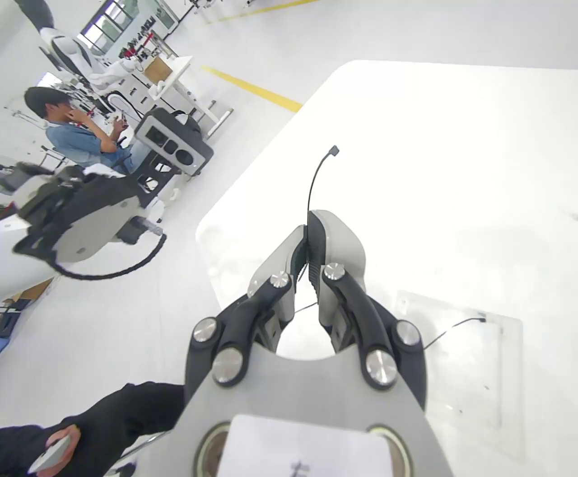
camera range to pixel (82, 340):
185.6 centimeters
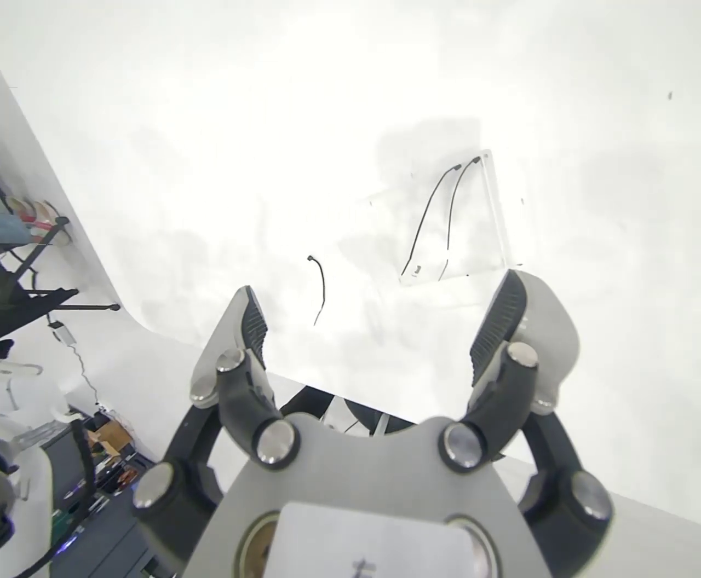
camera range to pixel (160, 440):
267.6 centimeters
